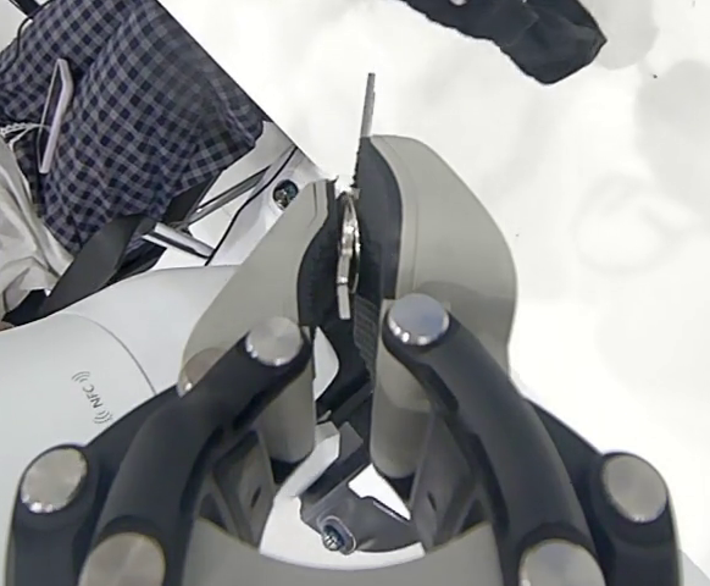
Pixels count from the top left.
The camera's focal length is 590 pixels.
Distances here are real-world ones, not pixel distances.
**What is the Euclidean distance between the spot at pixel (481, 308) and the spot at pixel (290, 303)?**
~3.1 cm

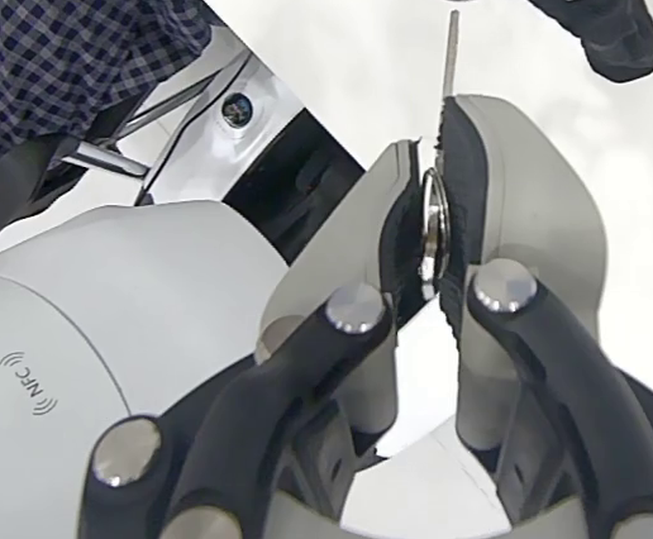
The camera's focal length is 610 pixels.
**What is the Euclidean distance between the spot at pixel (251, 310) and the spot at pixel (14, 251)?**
~15.9 cm

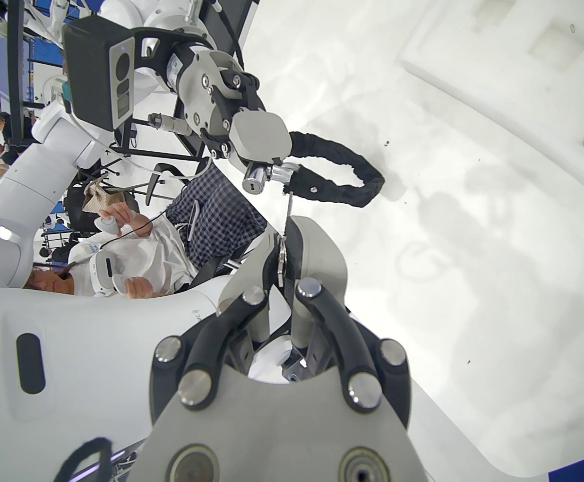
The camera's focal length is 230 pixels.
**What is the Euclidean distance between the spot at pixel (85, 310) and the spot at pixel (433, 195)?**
~55.8 cm

